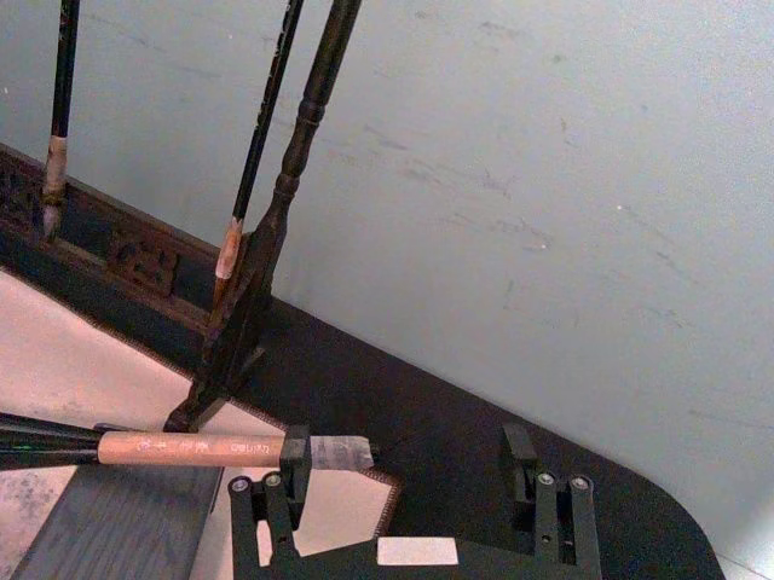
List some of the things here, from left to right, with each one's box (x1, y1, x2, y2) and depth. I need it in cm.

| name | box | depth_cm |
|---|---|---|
| beige felt mat | [0, 269, 398, 580] | 30.3 |
| dark wooden brush stand | [0, 0, 360, 431] | 29.9 |
| calligraphy brush | [0, 413, 374, 471] | 20.1 |
| gray wooden block | [12, 465, 223, 580] | 18.7 |
| calligraphy brush | [42, 0, 80, 240] | 28.3 |
| calligraphy brush | [213, 0, 304, 308] | 26.9 |

